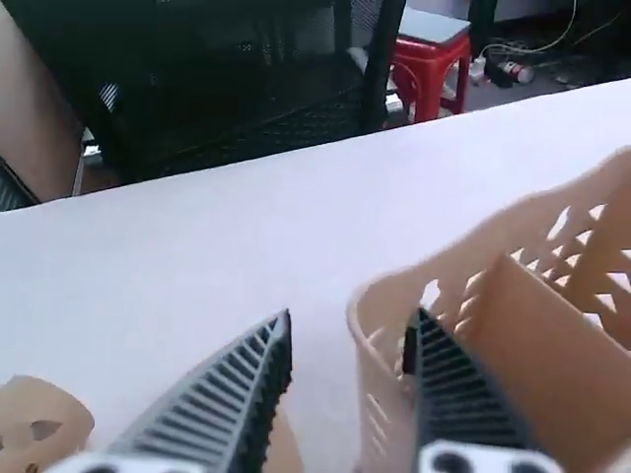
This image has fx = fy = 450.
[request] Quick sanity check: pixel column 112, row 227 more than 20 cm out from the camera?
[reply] Yes.
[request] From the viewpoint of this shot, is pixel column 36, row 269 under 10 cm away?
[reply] No.
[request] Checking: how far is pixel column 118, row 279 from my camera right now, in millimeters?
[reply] 321 mm.
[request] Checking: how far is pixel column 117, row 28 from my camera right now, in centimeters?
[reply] 54.4 cm.
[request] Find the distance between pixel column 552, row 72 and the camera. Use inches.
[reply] 68.0 in.
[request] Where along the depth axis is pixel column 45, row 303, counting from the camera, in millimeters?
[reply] 312 mm.
